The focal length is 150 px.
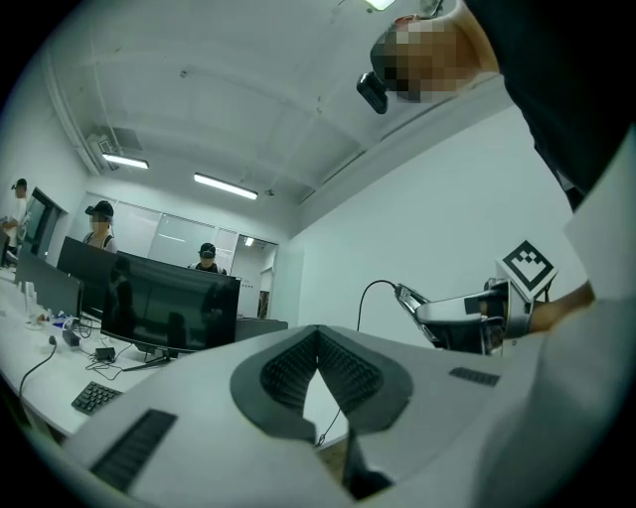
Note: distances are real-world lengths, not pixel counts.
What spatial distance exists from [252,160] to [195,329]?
278.6 cm

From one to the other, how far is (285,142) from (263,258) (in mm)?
2410

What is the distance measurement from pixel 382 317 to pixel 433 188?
124.8 centimetres

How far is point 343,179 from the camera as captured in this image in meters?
2.56

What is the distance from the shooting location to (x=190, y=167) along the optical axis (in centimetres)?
240.0

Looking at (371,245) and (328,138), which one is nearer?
(371,245)

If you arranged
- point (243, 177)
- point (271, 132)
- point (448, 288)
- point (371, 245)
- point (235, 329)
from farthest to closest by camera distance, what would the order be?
1. point (243, 177)
2. point (271, 132)
3. point (371, 245)
4. point (448, 288)
5. point (235, 329)

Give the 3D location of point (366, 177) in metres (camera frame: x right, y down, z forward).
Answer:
(0.738, -1.161, 2.100)

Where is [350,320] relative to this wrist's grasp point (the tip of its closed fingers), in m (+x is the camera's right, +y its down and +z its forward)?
(0.347, 0.703, 1.436)

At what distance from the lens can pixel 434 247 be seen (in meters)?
1.00

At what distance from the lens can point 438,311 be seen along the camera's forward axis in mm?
136

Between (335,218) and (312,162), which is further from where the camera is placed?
(312,162)

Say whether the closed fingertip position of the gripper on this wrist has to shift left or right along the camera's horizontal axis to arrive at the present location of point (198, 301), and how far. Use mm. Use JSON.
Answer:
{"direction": "left", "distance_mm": 525}

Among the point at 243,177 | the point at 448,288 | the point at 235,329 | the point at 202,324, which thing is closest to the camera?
the point at 202,324

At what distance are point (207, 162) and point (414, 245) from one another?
12.555ft

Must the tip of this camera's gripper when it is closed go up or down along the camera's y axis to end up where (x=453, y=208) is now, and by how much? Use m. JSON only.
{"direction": "up", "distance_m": 0.394}

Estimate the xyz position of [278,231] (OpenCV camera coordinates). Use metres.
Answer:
(-0.905, -0.483, 3.374)

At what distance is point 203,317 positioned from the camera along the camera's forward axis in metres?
0.52

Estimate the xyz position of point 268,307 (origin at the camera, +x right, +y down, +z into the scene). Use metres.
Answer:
(-1.071, 1.193, 3.072)

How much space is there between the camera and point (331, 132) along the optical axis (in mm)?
1965

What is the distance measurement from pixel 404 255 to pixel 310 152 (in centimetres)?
232.3

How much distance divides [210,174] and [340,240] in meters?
3.06

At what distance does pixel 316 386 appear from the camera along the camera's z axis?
0.55 m

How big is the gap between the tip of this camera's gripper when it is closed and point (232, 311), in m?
0.67

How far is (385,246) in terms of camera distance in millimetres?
1392

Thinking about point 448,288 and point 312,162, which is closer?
point 448,288

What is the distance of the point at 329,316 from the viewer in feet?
5.97
